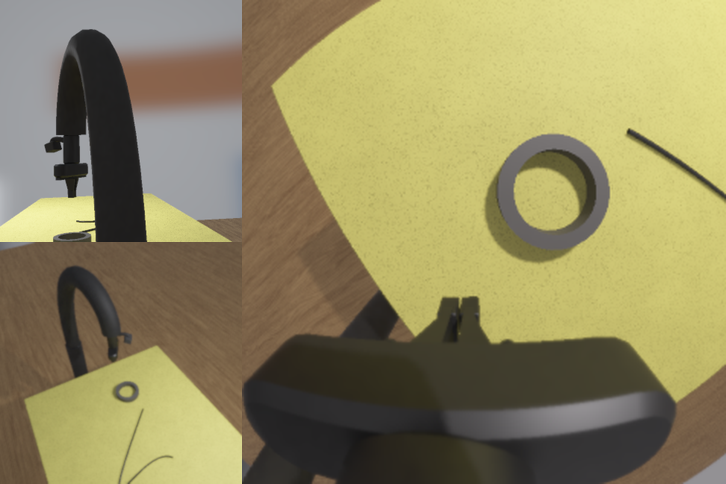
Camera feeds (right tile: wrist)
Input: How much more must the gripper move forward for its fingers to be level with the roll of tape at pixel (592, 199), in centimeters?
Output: Something like 12.2 centimeters.
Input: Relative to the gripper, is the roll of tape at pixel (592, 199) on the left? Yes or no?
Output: No
